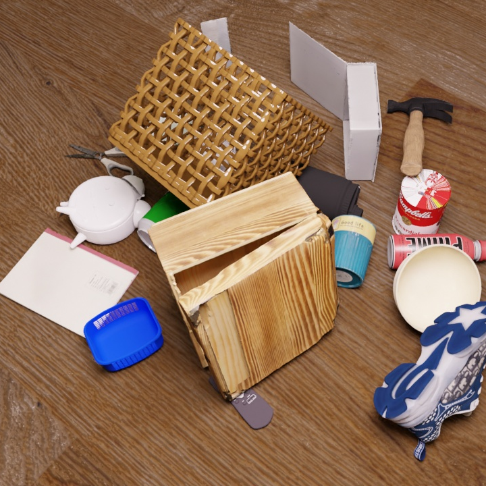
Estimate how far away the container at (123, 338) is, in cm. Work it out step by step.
Edge pixels: (91, 352), (157, 318)
True size parallel to the image plane ≈ 12.4 cm
Size in pixels = √((157 − 91)² + (352 − 318)²) = 74 px
Focal length ≈ 620 px
Distance = focal length × true size ÷ size in pixels = 620 × 12.4 ÷ 74 = 103.9 cm
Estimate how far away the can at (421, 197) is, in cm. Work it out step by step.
Edge pixels: (423, 169), (423, 234)
True size parallel to the image plane ≈ 11.8 cm
Size in pixels = 234 − 169 = 65 px
Distance = focal length × true size ÷ size in pixels = 620 × 11.8 ÷ 65 = 112.6 cm
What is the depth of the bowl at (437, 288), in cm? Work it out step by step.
Edge pixels: (396, 305), (474, 261)
True size parallel to the image plane ≈ 15.2 cm
Size in pixels = √((474 − 396)² + (305 − 261)²) = 90 px
Distance = focal length × true size ÷ size in pixels = 620 × 15.2 ÷ 90 = 104.7 cm
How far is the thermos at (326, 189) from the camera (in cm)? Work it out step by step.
Edge pixels: (296, 177), (358, 197)
True size parallel to the image plane ≈ 12.2 cm
Size in pixels = √((358 − 296)² + (197 − 177)²) = 65 px
Distance = focal length × true size ÷ size in pixels = 620 × 12.2 ÷ 65 = 116.4 cm
